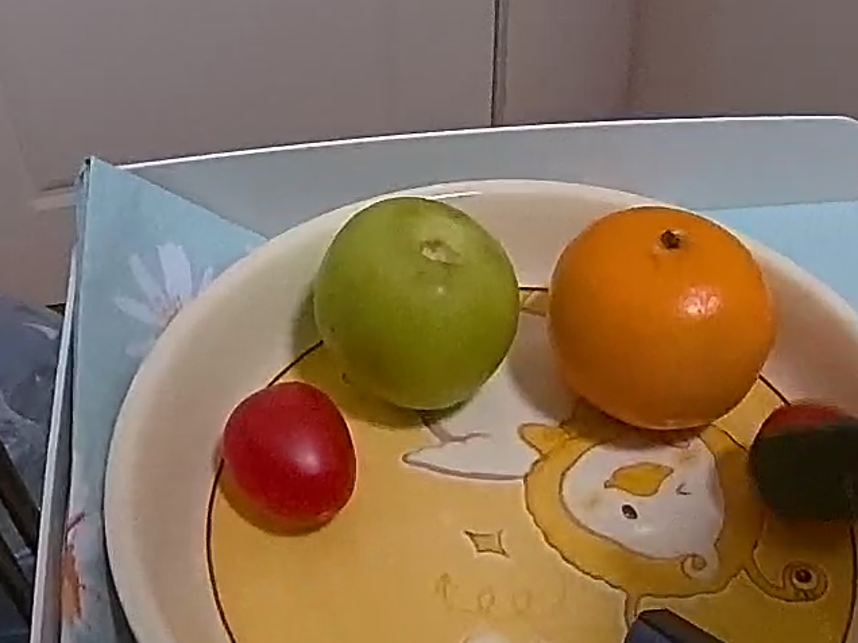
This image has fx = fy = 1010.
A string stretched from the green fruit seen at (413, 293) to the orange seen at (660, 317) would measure 60 mm.
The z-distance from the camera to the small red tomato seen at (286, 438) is 235 mm.
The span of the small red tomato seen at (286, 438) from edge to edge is 30 mm.
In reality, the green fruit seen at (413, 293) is 51 mm wide.
